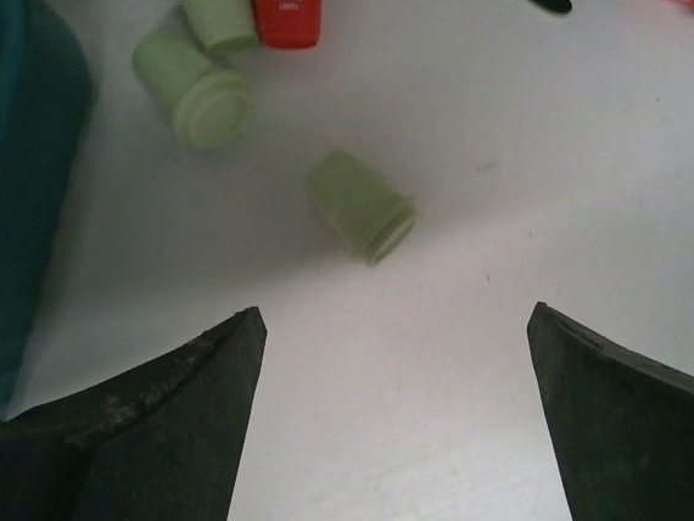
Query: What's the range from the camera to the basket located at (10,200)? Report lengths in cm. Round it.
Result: I'd estimate 16 cm.
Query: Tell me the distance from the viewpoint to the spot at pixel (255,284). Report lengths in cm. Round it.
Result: Somewhere near 21 cm.
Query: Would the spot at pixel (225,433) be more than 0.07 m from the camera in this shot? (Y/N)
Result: Y
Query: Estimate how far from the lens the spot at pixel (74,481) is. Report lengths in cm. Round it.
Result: Its depth is about 6 cm.
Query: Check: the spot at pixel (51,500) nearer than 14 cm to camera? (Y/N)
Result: Y
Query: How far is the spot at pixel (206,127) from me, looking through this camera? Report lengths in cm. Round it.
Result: Around 19 cm.
